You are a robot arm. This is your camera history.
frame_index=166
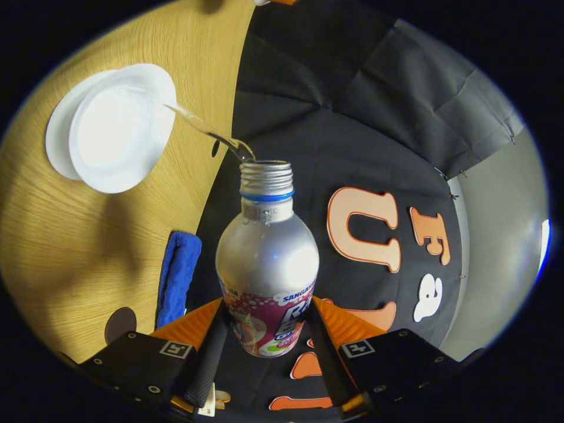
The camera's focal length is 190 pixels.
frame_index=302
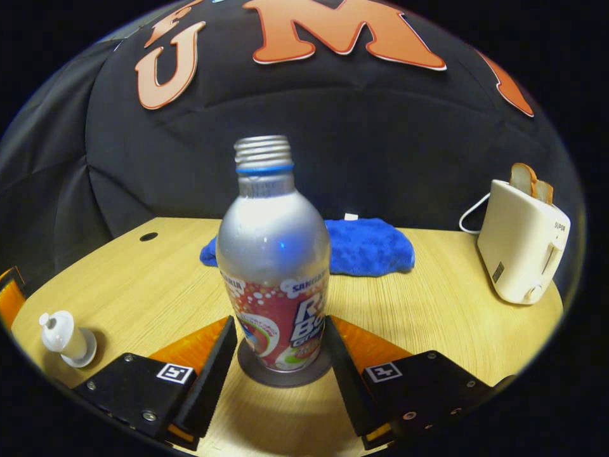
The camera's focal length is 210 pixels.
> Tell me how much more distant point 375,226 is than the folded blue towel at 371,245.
about 4.9cm
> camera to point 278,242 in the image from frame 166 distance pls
about 9.1cm
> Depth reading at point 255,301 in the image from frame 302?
about 9.0cm
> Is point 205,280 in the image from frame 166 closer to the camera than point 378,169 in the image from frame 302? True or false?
false
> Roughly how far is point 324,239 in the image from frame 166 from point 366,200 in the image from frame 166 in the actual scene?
about 26.3cm
